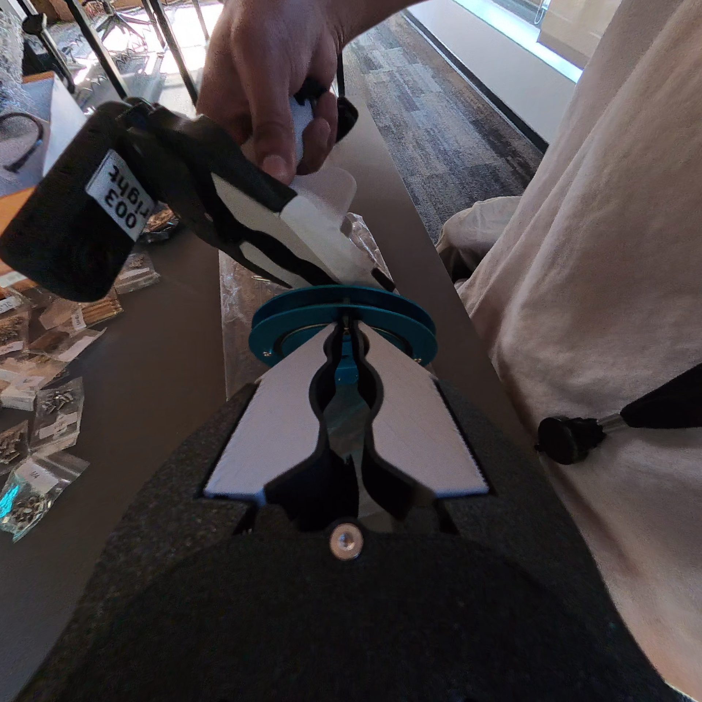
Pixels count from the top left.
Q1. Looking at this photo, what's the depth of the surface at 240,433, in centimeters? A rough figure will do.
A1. 8

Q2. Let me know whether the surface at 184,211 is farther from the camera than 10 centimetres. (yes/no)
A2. Yes

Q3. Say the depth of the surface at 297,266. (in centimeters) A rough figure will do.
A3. 17

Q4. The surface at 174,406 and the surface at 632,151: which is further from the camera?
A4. surface at 174,406

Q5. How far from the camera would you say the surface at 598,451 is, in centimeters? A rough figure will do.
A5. 18

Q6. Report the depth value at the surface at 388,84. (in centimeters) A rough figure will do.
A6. 229

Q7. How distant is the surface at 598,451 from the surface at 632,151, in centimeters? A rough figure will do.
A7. 16

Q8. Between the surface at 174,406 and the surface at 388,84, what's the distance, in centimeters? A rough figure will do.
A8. 297

